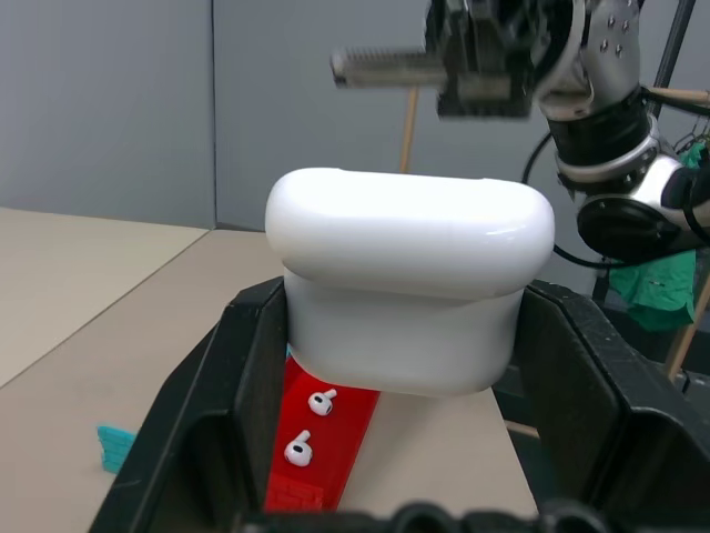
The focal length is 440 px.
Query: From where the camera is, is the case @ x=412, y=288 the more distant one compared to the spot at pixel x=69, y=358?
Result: No
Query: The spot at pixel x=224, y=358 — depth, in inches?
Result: 2.6 in
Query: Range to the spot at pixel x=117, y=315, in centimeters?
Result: 45.4 cm
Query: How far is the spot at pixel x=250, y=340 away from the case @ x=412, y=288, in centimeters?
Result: 3.0 cm
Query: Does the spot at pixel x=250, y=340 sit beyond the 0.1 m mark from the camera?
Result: No
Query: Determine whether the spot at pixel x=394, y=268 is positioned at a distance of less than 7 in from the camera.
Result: Yes
